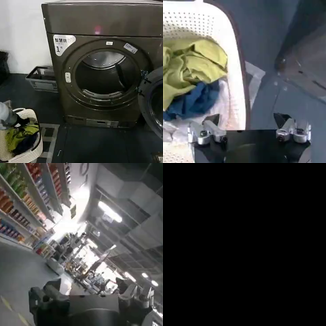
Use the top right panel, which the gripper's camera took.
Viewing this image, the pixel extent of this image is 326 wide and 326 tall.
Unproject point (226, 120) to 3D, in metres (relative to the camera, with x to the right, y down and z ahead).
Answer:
(-0.047, 0.099, 0.368)

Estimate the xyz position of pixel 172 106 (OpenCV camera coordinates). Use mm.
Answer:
(-160, 56, 319)

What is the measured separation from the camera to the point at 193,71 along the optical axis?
1.089 feet

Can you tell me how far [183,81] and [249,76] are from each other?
199 millimetres

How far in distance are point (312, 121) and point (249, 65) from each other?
0.282 metres

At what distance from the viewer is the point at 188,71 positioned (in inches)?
12.81

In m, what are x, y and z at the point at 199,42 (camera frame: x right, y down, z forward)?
(-0.103, -0.090, 0.332)

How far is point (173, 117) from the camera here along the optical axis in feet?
1.113

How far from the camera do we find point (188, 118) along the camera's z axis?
344 mm

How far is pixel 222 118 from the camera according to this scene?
1.204ft

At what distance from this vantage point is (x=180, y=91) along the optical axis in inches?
12.15

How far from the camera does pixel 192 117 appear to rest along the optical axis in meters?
0.346

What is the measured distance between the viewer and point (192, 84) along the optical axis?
0.336 meters

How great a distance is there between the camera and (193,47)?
0.338 metres
